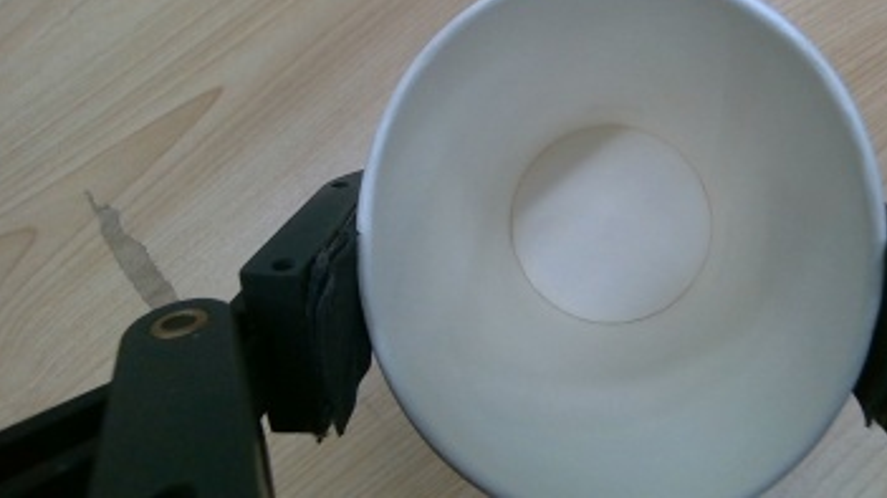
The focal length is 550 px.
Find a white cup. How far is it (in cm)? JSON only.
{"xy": [622, 218], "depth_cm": 13.4}
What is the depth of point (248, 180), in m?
0.17
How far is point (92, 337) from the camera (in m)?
0.17
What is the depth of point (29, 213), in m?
0.17
